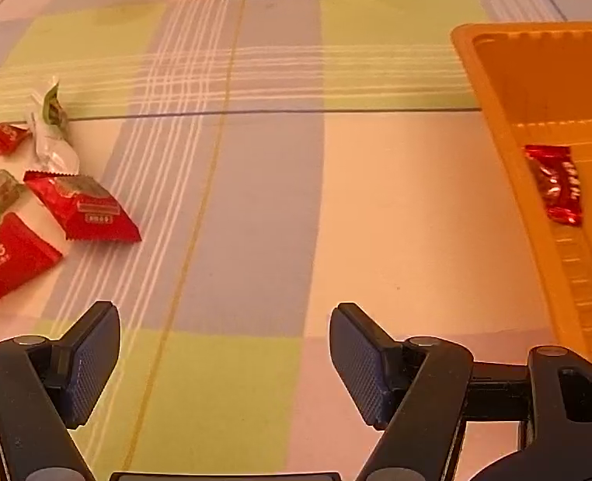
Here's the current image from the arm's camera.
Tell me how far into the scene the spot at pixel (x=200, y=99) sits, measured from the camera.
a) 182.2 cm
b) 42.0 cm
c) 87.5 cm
b
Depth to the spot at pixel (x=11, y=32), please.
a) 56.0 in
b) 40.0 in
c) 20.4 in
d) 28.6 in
c
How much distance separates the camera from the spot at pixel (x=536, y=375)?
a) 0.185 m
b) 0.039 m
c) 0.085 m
c
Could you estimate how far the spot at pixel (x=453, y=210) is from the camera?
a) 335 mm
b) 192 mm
a
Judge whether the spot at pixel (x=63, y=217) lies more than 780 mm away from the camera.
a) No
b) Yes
a
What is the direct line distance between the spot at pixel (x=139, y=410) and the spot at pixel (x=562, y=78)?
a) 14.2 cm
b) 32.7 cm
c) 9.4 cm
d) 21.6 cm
b
